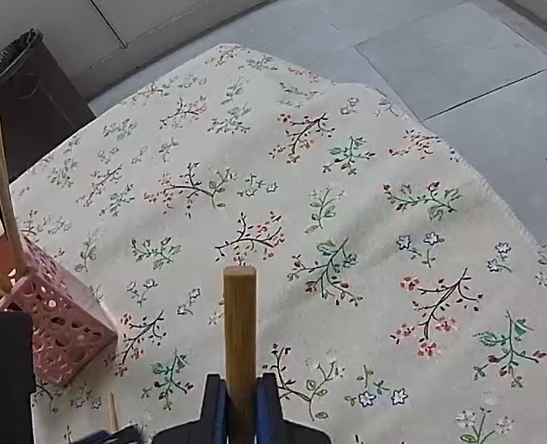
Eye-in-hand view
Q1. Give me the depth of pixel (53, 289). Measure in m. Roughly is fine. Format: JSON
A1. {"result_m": 0.30}

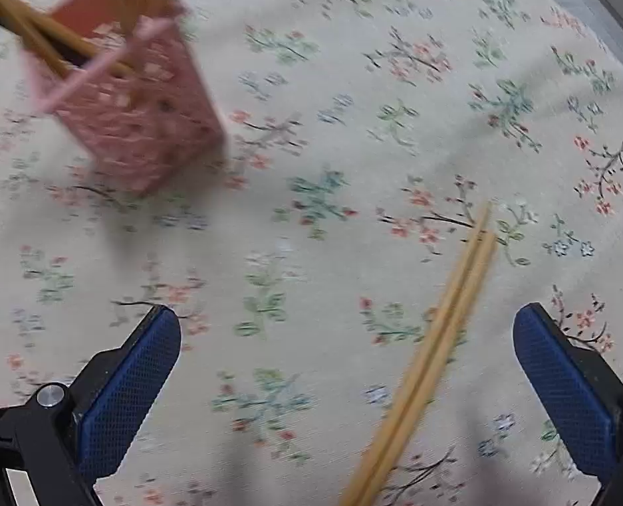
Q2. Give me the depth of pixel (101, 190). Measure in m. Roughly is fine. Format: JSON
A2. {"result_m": 0.23}

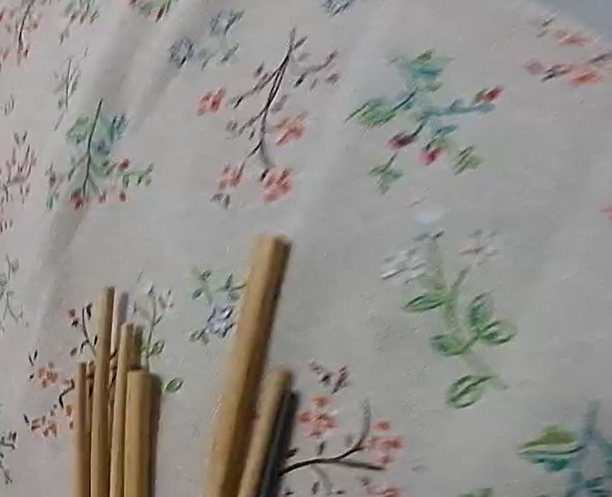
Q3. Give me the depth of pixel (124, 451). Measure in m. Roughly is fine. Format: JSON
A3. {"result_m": 0.17}

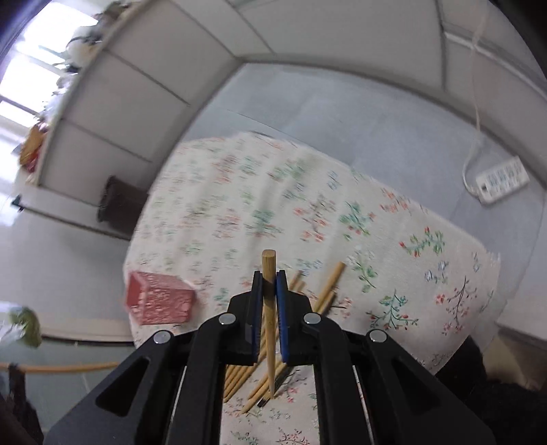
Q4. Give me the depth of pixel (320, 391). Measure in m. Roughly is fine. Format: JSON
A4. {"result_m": 0.05}

